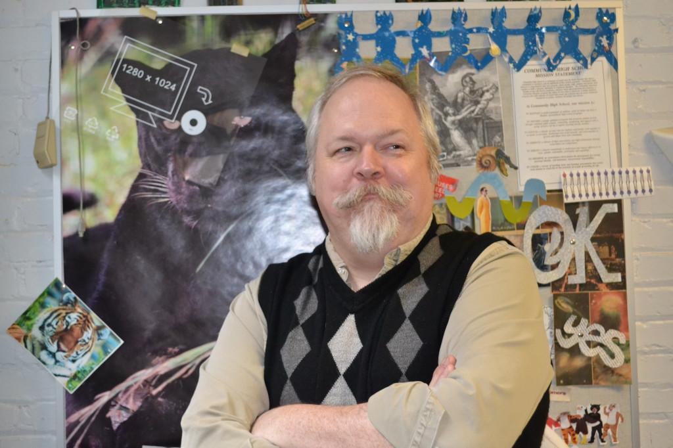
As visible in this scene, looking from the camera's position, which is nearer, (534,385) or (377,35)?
(534,385)

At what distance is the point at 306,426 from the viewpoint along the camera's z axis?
132 centimetres

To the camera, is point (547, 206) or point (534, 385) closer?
point (534, 385)

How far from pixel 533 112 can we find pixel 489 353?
109 centimetres

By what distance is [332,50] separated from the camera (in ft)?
6.71

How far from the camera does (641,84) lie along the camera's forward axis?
212cm

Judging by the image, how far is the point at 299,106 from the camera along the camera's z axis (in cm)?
205

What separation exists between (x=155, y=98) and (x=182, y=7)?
291mm

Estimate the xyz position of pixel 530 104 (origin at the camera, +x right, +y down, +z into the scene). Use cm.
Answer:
(61, -37, 207)

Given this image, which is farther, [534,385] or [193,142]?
[193,142]

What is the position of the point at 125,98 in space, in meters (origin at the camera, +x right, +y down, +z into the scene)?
(-0.65, -0.39, 2.04)

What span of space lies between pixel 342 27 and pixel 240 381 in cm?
113

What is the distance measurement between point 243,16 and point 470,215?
0.93 metres

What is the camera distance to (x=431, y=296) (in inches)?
56.4

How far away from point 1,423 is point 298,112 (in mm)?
1330

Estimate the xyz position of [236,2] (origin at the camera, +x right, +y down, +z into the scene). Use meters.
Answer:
(-0.31, -0.70, 2.08)

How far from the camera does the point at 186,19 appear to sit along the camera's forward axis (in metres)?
2.04

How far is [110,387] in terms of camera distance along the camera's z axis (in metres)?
1.99

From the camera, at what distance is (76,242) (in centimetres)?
201

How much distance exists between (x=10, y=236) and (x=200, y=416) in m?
1.04

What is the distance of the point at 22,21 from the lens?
2.10m
